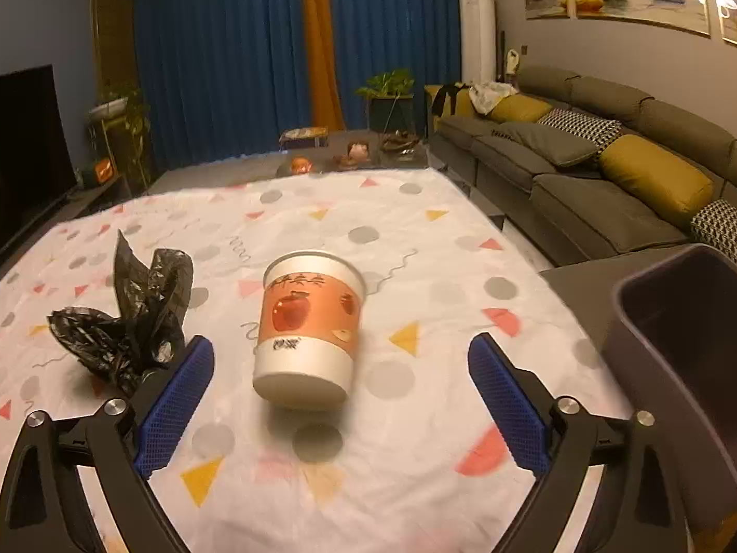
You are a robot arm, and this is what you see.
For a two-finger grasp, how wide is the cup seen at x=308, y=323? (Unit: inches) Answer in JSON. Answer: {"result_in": 2.2}
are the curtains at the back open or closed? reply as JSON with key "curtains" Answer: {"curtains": "closed"}
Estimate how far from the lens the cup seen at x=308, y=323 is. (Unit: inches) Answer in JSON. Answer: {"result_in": 6.3}
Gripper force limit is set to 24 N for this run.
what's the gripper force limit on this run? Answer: 24 N
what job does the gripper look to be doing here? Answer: clearing trash off the table, probably into the bin
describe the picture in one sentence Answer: Two gripper fingers reach over a table with a patterned cloth holding a paper cup and a crumpled black plastic bag, with a dark bin at the right and a living room with a grey sofa and blue curtains behind.
